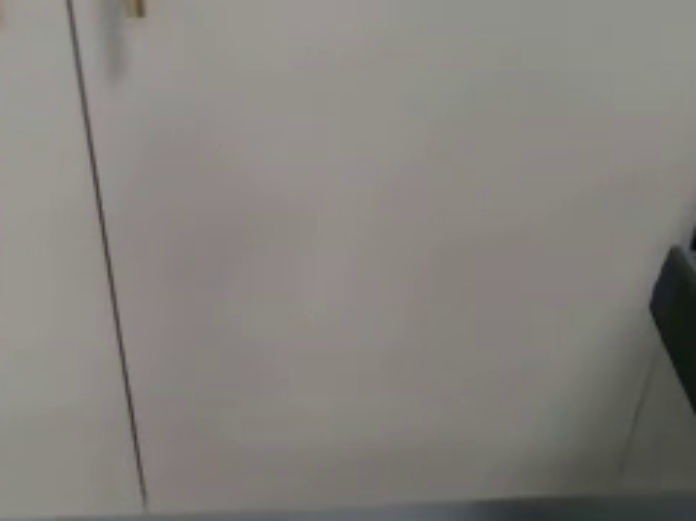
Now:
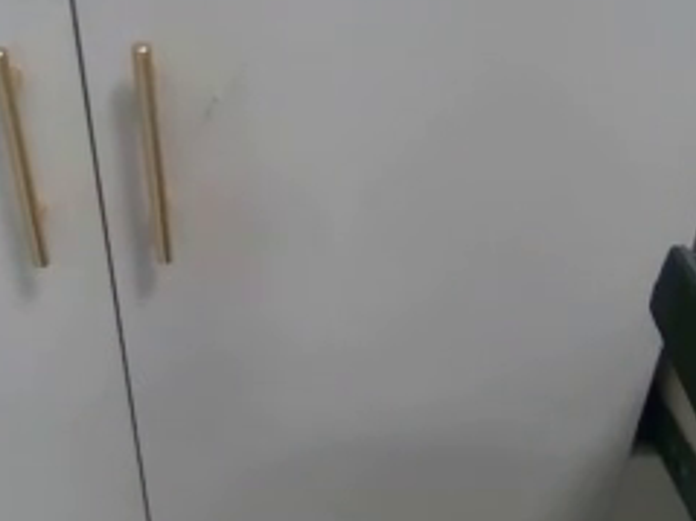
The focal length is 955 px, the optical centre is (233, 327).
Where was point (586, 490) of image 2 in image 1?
[627, 341]
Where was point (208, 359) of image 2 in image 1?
[191, 163]
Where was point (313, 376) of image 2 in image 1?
[314, 188]
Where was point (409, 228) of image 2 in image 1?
out of view
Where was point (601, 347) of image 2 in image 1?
[650, 153]
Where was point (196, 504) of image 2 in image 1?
[181, 356]
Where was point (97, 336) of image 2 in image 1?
[61, 130]
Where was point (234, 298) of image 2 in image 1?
[221, 80]
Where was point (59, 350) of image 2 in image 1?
[17, 150]
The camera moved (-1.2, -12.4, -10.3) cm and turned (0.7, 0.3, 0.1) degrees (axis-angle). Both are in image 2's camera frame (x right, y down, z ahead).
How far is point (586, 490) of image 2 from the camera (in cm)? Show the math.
Same point in image 1: (627, 341)
Lens distortion: small
Corrected for the turn = (627, 341) rotated by (-0.7, -0.3, -0.1) degrees = (621, 352)
Disparity in y = 352 - 490 = -138 px
Pixels from centre = 352 - 327 = 25 px
Depth = (focal length · move down - pixels from centre · move ahead) / disparity = (955 · (-12.4) - 25 · (-10.3)) / (-138) = (-11842 - (-257.5)) / (-138) = -11584.5 / (-138) = 83.9 cm
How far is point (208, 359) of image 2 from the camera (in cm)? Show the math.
Same point in image 1: (191, 163)
Lens distortion: small
Corrected for the turn = (191, 163) rotated by (-0.7, -0.3, -0.1) degrees = (186, 175)
Disparity in y = 175 - 359 = -184 px
Pixels from centre = 175 - 327 = -152 px
Depth = (focal length · move down - pixels from centre · move ahead) / disparity = (955 · (-12.4) - (-152) · (-10.3)) / (-184) = (-11842 - 1565.6) / (-184) = -13407.6 / (-184) = 72.9 cm
